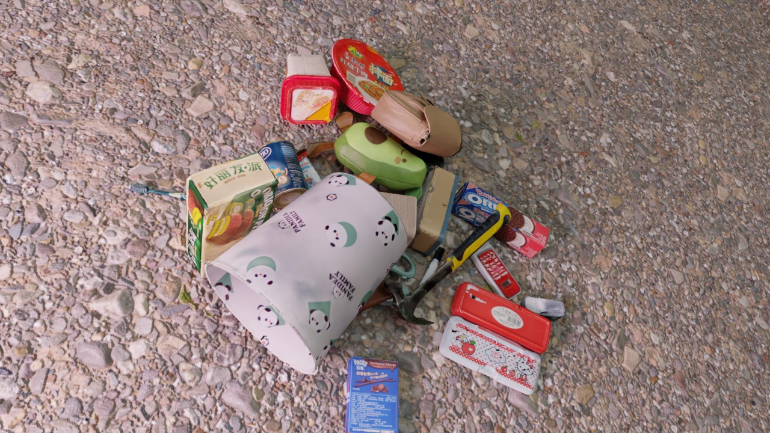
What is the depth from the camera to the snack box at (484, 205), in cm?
116.6
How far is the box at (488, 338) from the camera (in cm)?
104.1
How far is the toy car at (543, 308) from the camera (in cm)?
111.1
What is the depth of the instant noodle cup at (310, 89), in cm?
113.8
